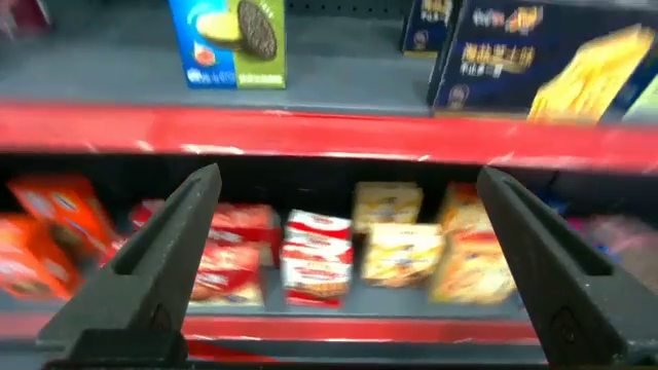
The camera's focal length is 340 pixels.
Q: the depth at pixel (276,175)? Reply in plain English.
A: Depth: 28.9 inches.
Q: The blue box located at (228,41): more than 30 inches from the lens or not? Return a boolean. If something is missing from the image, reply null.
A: False
